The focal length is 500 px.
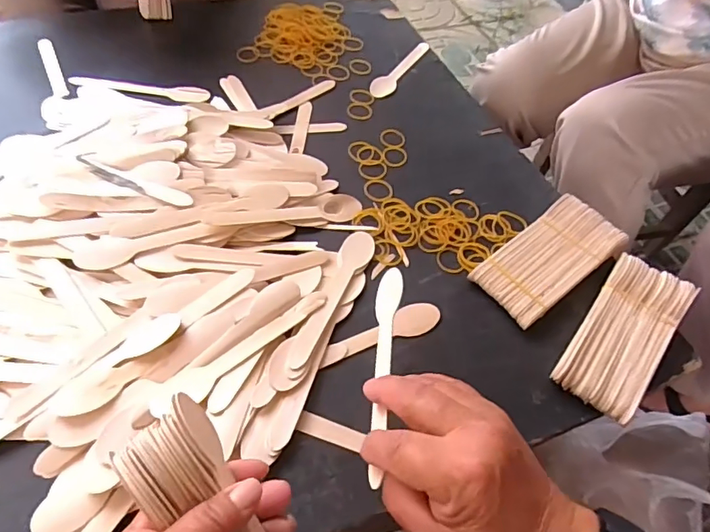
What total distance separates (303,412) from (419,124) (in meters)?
0.37

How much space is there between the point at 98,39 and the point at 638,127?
66.0 centimetres

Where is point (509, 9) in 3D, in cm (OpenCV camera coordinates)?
(47.7, -79.4, 155.6)

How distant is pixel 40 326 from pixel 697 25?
0.83 m

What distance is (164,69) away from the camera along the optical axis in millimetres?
603

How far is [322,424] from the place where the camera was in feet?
1.20

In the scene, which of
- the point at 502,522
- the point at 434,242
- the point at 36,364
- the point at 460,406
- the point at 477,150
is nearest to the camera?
the point at 502,522

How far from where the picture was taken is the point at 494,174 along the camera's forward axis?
0.55 m

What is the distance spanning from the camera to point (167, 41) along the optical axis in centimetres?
65.2

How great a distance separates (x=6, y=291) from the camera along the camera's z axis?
0.39m

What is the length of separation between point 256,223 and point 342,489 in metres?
0.24

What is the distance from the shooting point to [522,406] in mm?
396

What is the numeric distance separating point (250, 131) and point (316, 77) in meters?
0.15

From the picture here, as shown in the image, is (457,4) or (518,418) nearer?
(518,418)

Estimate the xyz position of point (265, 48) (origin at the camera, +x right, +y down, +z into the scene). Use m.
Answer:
(-0.113, -0.275, 0.637)

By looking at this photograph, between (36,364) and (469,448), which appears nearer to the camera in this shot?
(469,448)

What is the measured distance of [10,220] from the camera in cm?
42.4

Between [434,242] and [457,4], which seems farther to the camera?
[457,4]

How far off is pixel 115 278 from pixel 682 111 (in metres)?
0.62

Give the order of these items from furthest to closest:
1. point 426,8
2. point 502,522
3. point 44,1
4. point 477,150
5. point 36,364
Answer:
point 426,8, point 44,1, point 477,150, point 36,364, point 502,522

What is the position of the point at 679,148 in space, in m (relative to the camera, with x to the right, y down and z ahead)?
(0.393, -0.142, 0.608)

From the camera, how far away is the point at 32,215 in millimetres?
423

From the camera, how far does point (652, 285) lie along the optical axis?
446 mm
